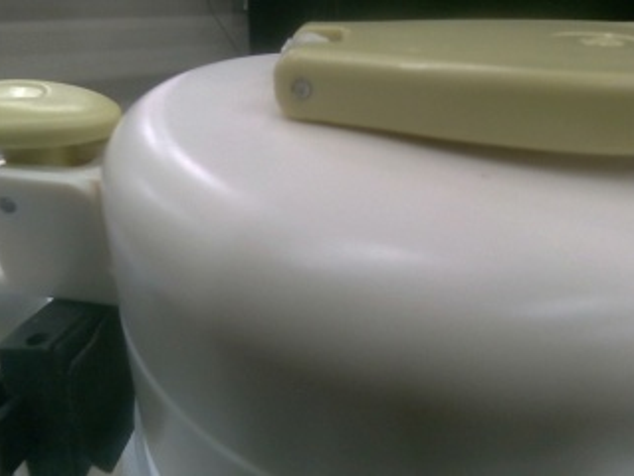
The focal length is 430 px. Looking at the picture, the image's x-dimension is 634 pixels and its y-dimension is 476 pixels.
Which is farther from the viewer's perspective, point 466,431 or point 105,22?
point 105,22

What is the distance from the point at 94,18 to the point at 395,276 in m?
1.420

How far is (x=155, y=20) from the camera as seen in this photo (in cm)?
127.4

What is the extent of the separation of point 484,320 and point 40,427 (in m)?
0.063

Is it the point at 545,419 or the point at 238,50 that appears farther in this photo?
the point at 238,50

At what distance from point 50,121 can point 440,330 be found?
6.3cm

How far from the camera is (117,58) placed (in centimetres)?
125.4

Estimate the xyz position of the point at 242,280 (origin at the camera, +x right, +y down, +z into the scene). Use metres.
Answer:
(-0.008, 0.005, 0.048)

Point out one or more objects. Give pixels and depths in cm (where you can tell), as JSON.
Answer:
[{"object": "cream lid", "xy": [391, 276], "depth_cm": 4.6}, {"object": "round green knob", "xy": [28, 110], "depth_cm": 6.5}, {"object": "pale green lever", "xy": [510, 80]}]

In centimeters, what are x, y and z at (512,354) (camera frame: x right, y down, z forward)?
(2.0, 1.2, 4.4)

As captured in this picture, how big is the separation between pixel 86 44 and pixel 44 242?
54.20 inches

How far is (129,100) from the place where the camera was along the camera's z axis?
133.0 cm

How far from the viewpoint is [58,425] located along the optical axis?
0.062 m

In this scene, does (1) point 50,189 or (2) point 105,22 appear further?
(2) point 105,22

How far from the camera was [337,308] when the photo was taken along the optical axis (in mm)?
46

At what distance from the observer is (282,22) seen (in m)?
1.296

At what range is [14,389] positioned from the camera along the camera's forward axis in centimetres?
6.1

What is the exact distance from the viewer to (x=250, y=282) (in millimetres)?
48
